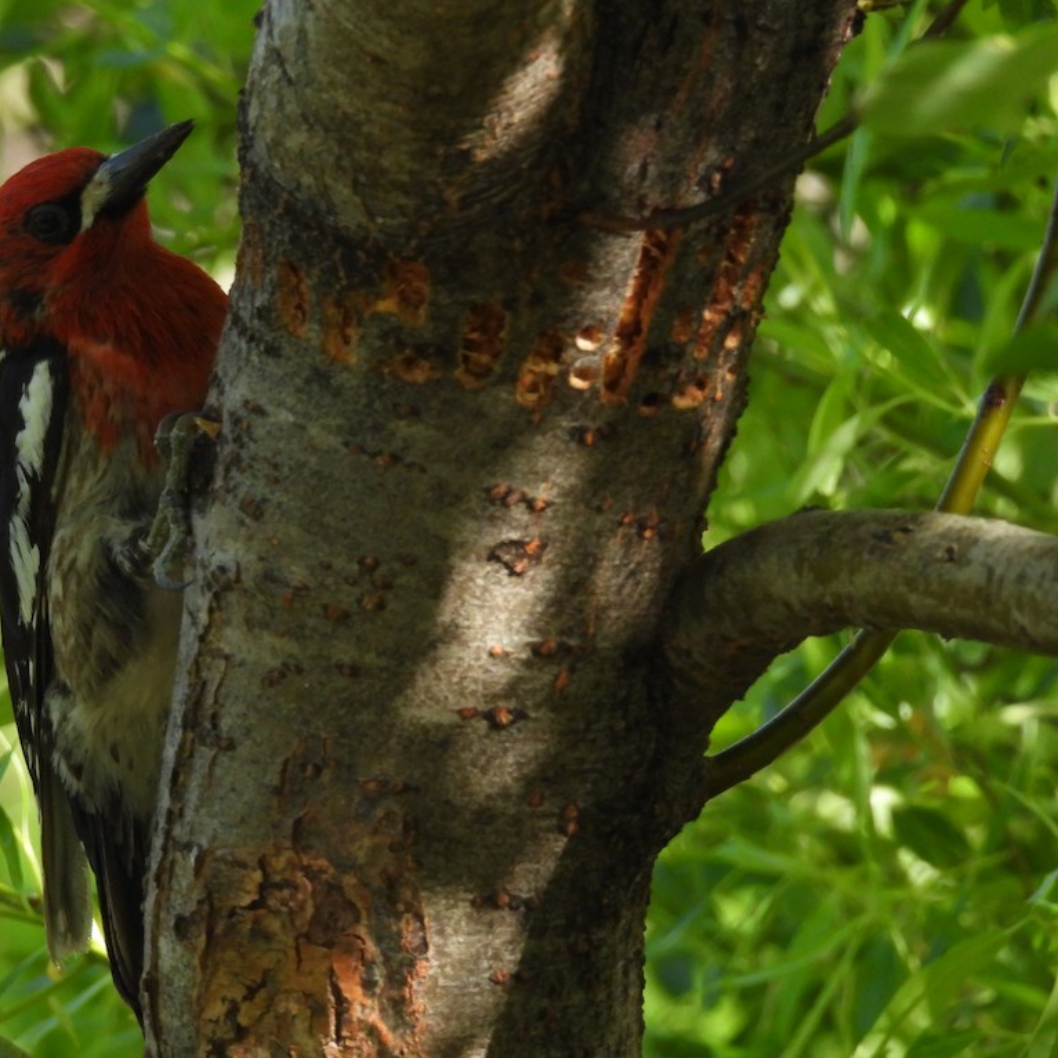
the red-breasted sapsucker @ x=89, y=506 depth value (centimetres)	65.3
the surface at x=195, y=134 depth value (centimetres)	65.8
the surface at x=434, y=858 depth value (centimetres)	44.7
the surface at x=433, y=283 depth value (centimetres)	43.0
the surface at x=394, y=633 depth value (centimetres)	44.4
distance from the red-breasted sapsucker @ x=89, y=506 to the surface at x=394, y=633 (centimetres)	21.7
